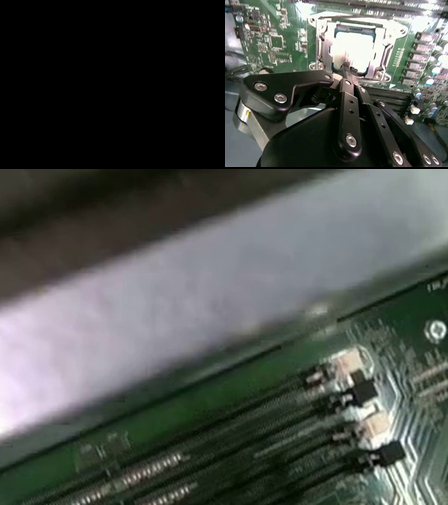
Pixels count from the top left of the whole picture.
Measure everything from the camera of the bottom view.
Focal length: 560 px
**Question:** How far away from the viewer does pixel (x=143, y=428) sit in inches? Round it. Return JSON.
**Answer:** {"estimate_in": 7}

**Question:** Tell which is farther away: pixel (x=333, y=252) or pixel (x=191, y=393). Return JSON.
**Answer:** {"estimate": "pixel (x=191, y=393)"}

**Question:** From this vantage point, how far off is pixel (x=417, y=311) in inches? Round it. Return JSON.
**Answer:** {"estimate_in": 8}

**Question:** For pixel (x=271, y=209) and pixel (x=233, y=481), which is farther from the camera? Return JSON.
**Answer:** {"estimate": "pixel (x=233, y=481)"}

